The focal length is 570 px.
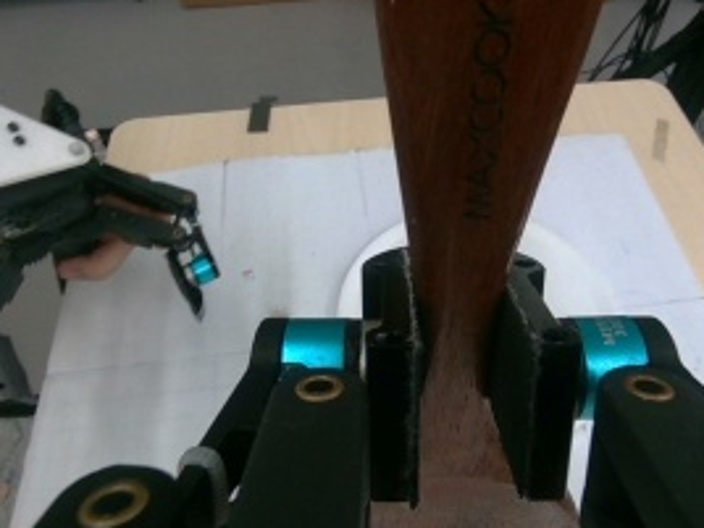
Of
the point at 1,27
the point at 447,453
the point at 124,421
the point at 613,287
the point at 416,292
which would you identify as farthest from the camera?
the point at 1,27

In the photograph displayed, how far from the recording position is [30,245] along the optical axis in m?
0.317

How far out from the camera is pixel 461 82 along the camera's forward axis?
0.060 metres

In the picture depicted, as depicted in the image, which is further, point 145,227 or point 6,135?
point 145,227

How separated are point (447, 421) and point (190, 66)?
179.7cm

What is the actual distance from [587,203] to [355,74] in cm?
129.2

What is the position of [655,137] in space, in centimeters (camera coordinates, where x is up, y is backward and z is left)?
(12.9, -56.7, -31.2)

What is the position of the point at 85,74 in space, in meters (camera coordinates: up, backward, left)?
(0.552, -1.724, 0.775)

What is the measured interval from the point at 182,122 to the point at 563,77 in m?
0.600

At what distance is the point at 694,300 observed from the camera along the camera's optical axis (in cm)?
43.0

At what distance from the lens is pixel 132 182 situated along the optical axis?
329mm

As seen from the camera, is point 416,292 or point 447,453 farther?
point 447,453

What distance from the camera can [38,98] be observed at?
5.470ft

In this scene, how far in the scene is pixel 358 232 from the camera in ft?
1.600

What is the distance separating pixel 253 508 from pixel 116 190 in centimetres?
30.8

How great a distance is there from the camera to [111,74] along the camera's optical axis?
5.639 ft

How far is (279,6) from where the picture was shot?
1898 millimetres

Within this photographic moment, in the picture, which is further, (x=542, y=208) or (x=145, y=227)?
(x=542, y=208)

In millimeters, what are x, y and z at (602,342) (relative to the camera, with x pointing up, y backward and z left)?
(-12, -81, -37)

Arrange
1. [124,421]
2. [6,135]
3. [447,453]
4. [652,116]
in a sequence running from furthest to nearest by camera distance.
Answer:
[652,116]
[124,421]
[6,135]
[447,453]

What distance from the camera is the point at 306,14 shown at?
1.865m

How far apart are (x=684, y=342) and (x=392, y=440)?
409 mm

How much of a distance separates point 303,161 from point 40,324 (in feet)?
3.130
